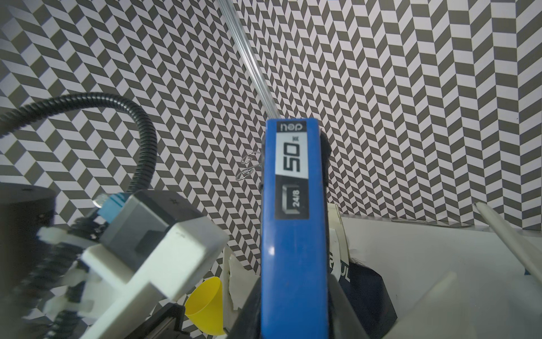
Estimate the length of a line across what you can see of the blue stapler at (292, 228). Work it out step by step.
Physical span: about 2.3 cm
Edges: (262, 228), (325, 228)
Span in the image = 325 - 262 = 63 px
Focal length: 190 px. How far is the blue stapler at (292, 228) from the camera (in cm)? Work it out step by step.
Depth = focal length * physical span / span in the image = 190 * 2.3 / 63 = 6.9 cm
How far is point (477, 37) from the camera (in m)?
0.304
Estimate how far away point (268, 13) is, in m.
0.511
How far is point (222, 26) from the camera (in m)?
0.590
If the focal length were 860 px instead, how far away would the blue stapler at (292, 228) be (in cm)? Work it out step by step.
Depth = focal length * physical span / span in the image = 860 * 2.3 / 63 = 31.4 cm
